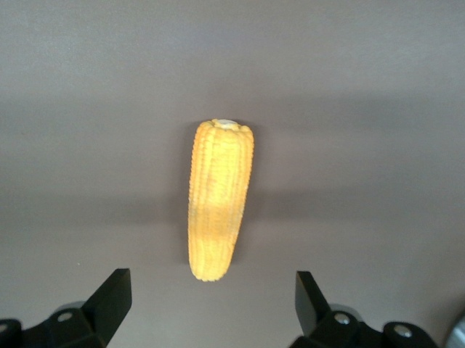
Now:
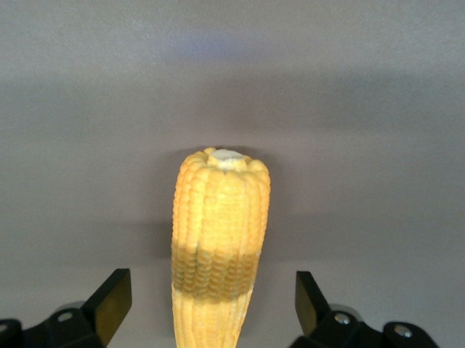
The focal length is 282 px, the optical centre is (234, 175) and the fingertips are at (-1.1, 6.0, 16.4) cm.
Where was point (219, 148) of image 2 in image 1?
[221, 118]
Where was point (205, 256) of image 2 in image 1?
[212, 183]
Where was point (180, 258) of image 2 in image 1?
[196, 187]
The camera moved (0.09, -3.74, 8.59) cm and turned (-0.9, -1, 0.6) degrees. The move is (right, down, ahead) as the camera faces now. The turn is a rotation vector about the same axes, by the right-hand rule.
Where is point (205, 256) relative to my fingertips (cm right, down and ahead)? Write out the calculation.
Match in image 1: (212, 183)
Lens distortion: small
Without the rotation = (212, 183) rotated by (0.9, 1, -0.6) degrees = (217, 179)
Parallax in y = 179 - 256 = -77 px
Pixels from centre = 179 - 175 = 4 px
Depth = (focal length * move down - pixels from centre * move ahead) / parallax = (282 * (-3.74) - 4 * 8.59) / (-77) = (-1054.68 - 34.36) / (-77) = -1089.04 / (-77) = 14.1 cm
Right of the camera = (x - centre x) * depth / focal length = (205 - 234) * 14.1 / 282 = -1.4 cm
Down from the camera = (y - centre y) * depth / focal length = (256 - 175) * 14.1 / 282 = 4.0 cm
Offset = (right, down, depth) - fingertips = (-1.4, 4.0, 14.1) - (-1.1, 6.0, 16.4) = (-0.3, -2.0, -2.3) cm
Between the fingers? no
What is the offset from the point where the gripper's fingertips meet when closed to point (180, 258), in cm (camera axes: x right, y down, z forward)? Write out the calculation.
Match in image 1: (196, 187)
Lens distortion: small
Without the rotation = (196, 187) rotated by (0.9, 1, -0.6) degrees = (201, 183)
Parallax in y = 183 - 258 = -75 px
Pixels from centre = 183 - 175 = 8 px
Depth = (focal length * move down - pixels from centre * move ahead) / parallax = (282 * (-3.74) - 8 * 8.59) / (-75) = (-1054.68 - 68.72) / (-75) = -1123.4 / (-75) = 15.0 cm
Right of the camera = (x - centre x) * depth / focal length = (180 - 234) * 15.0 / 282 = -2.9 cm
Down from the camera = (y - centre y) * depth / focal length = (258 - 175) * 15.0 / 282 = 4.4 cm
Offset = (right, down, depth) - fingertips = (-2.9, 4.4, 15.0) - (-1.1, 6.0, 16.4) = (-1.8, -1.6, -1.4) cm
Between the fingers? maybe
